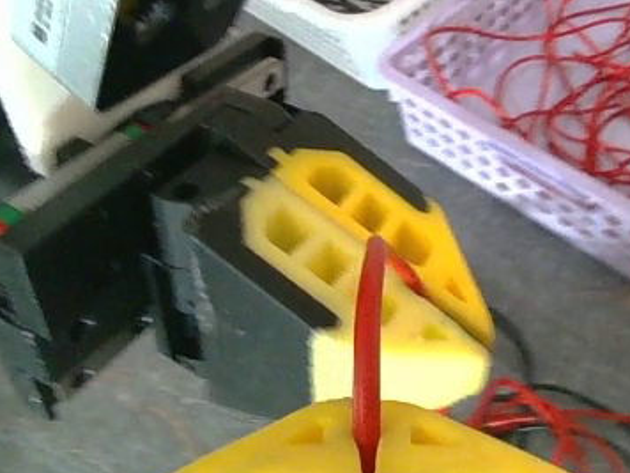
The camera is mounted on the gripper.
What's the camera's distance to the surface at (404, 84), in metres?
0.409 metres.

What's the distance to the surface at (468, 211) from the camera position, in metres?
0.449 metres.

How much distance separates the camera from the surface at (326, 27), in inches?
16.7 inches.

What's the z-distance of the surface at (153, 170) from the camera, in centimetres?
15.6 centimetres.

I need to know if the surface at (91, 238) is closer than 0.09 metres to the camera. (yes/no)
No.

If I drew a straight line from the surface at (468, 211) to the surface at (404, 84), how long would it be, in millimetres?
97 millimetres.

